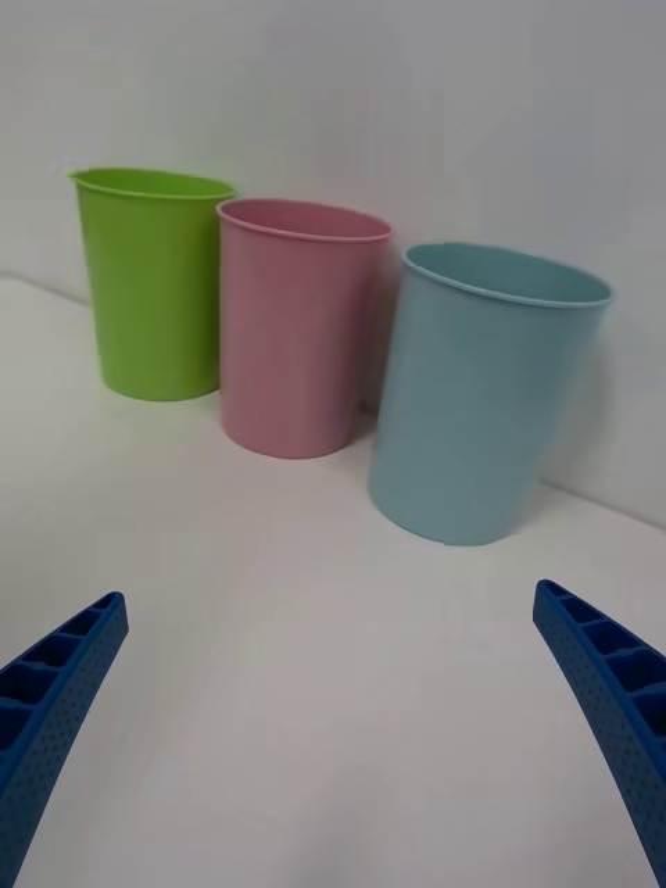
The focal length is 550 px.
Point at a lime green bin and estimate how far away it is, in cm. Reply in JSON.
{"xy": [153, 260], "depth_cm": 53.4}
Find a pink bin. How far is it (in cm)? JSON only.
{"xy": [294, 297], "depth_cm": 46.5}
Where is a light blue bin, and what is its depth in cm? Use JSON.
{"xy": [477, 368], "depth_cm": 39.0}
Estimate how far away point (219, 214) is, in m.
0.470
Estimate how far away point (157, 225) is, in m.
0.516
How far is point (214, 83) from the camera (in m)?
0.576
